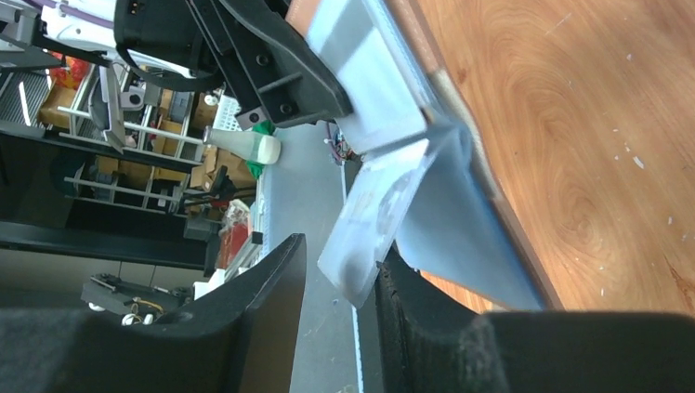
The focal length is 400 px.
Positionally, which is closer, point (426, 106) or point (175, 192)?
point (426, 106)

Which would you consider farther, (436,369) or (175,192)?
(175,192)

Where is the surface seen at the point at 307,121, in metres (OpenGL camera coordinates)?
(-0.021, 0.040, -0.210)

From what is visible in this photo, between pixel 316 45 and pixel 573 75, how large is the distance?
205 millimetres

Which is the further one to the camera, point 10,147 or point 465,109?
point 10,147

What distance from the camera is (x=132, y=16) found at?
27.0cm

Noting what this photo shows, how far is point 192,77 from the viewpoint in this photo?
32.0cm

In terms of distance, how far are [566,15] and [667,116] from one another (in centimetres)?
11.8

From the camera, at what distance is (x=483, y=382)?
0.035 meters

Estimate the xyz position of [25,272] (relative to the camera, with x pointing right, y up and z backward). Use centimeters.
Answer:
(-296.2, -70.0, -370.1)

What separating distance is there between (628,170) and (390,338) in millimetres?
224

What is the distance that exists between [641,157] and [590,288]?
8.3cm

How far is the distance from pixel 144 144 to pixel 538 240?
460.8 centimetres

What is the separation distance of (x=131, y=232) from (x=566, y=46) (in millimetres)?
4826

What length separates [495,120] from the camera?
1.112 ft

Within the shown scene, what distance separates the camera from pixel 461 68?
39.5 cm

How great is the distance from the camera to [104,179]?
449.8 cm

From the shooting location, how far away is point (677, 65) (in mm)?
219

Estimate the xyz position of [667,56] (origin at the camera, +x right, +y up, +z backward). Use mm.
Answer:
(186, 82, -225)

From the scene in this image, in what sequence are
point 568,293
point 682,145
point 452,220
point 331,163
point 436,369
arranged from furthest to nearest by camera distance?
point 331,163, point 568,293, point 682,145, point 452,220, point 436,369

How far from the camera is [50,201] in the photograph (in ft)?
13.959

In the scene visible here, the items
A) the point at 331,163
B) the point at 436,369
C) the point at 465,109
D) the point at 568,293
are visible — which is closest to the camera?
the point at 436,369

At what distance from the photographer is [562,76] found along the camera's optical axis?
0.286 m
